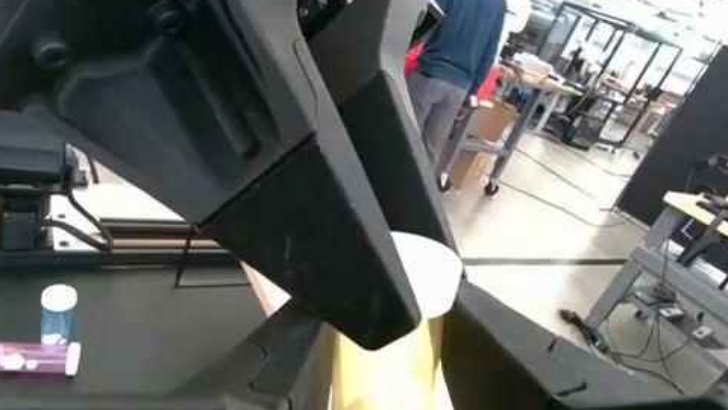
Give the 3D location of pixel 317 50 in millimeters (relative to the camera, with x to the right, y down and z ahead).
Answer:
(-12, -40, 127)

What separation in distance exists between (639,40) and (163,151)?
5.77 metres

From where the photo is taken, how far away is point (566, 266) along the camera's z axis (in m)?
3.35

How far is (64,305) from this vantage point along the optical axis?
397mm

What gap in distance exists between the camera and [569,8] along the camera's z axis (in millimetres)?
4840

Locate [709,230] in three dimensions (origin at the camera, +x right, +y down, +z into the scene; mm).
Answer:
(1533, 113, 2259)

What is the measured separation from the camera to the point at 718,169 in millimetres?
2497

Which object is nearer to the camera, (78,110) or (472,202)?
(78,110)

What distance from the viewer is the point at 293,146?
0.08m

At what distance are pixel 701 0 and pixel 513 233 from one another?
3.09m

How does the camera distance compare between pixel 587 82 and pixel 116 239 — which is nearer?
pixel 116 239

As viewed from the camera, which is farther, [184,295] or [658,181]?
[658,181]

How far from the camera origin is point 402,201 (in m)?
0.11

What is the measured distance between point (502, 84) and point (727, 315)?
198.4cm

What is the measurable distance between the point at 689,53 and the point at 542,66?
6.662ft

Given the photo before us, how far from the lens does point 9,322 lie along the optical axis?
1.393ft

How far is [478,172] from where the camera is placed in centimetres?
390.0
